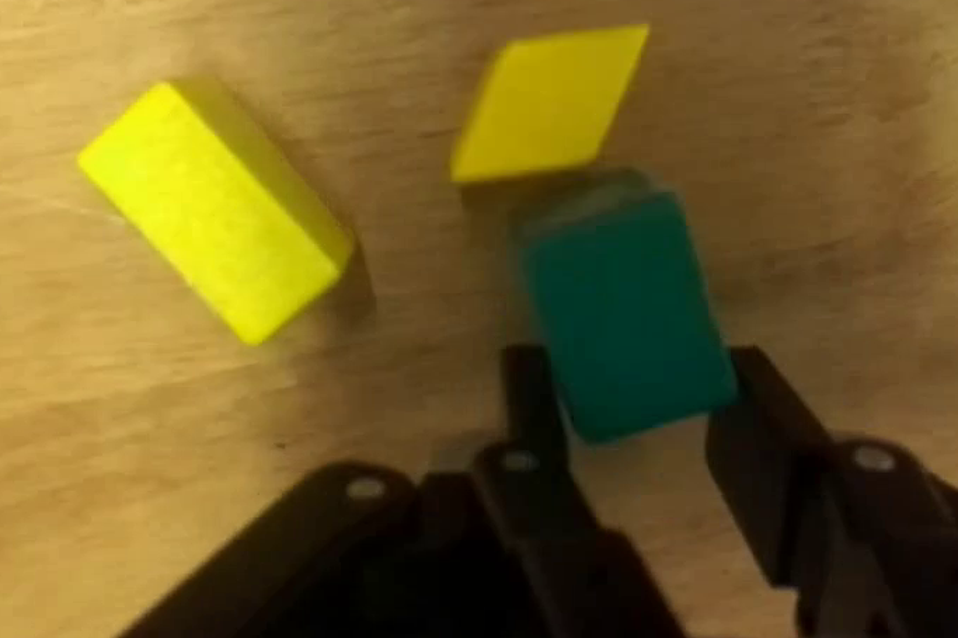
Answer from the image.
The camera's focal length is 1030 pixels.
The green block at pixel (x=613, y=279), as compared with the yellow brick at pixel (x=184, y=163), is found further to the right in the image.
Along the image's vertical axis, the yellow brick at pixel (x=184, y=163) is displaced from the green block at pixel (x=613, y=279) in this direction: up.
